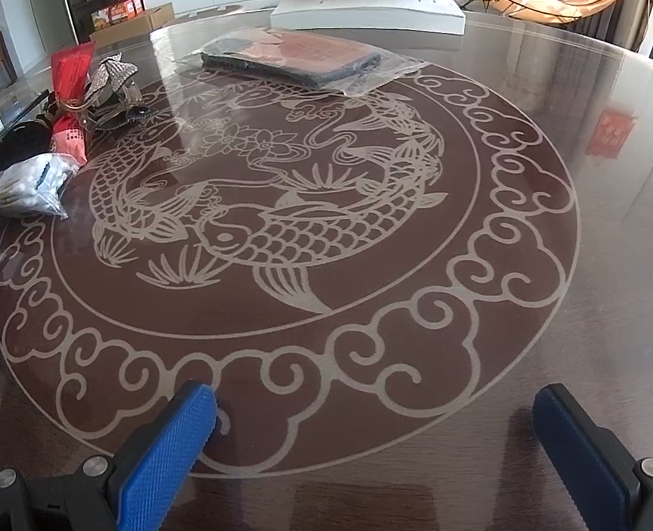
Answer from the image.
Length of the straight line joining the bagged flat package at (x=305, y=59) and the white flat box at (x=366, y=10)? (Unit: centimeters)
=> 14.0
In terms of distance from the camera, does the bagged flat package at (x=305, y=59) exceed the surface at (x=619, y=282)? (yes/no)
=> Yes
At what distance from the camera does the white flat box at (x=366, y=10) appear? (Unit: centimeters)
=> 32.7
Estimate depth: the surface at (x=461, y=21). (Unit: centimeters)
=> 32.0
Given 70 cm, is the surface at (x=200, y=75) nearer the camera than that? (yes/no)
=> Yes
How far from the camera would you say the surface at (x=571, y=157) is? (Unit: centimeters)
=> 18.9
